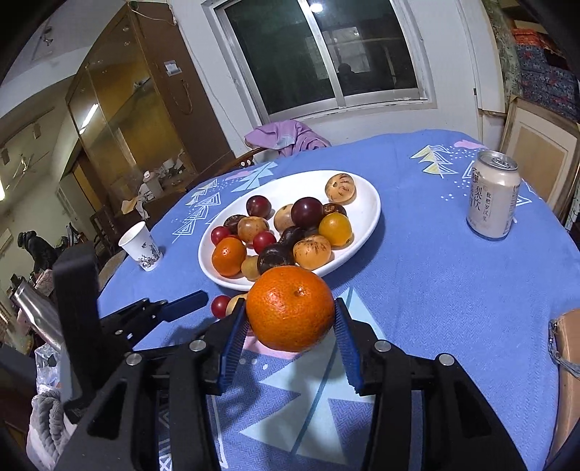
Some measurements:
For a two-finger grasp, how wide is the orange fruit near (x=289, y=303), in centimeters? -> 4.4
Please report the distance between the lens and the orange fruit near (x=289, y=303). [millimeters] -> 100
